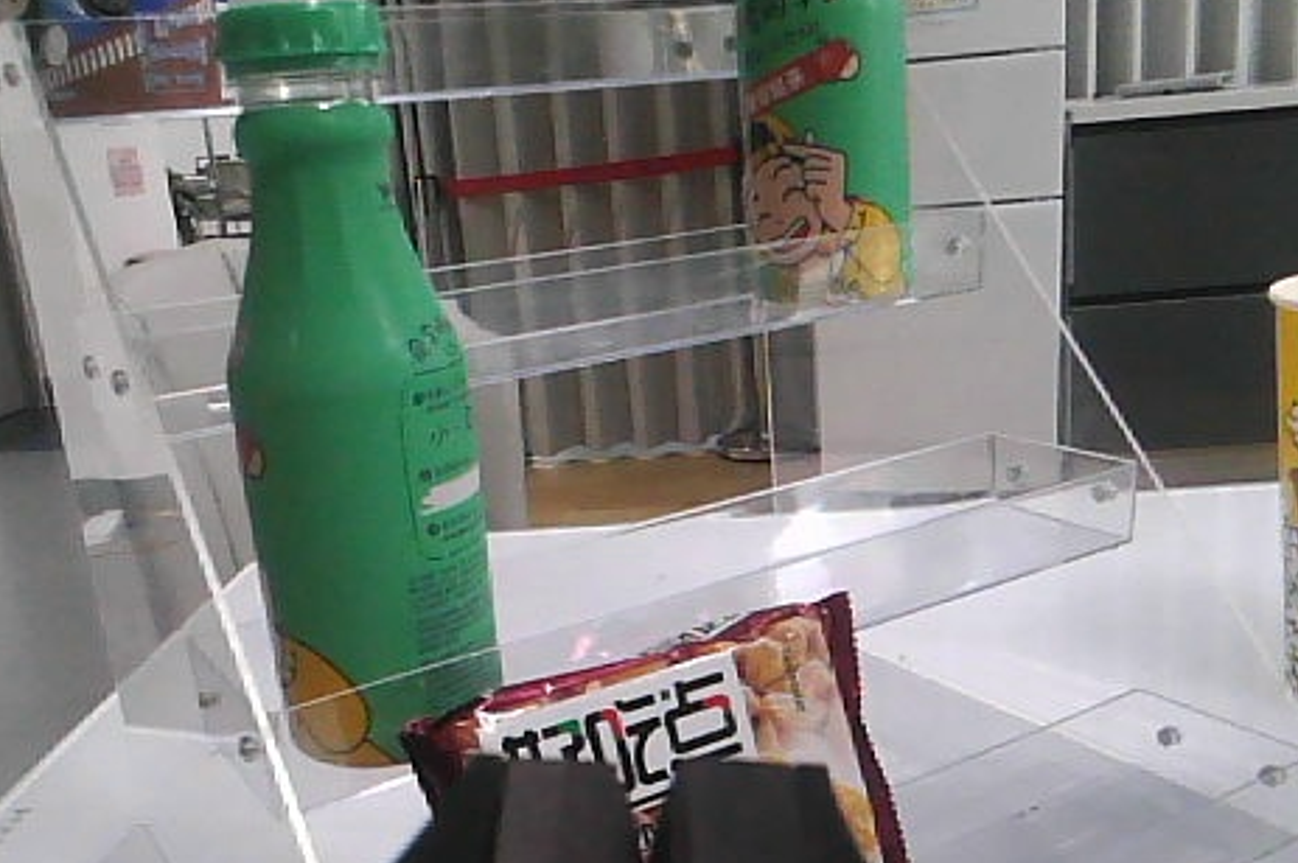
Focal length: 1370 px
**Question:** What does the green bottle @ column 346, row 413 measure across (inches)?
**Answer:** 2.5 inches

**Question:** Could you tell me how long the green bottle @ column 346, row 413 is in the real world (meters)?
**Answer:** 0.199 meters

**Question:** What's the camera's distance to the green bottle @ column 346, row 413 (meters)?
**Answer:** 0.361 meters

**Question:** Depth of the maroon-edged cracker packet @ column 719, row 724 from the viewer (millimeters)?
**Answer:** 388 millimeters

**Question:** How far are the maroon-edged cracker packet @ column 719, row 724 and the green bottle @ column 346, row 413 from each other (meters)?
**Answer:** 0.134 meters

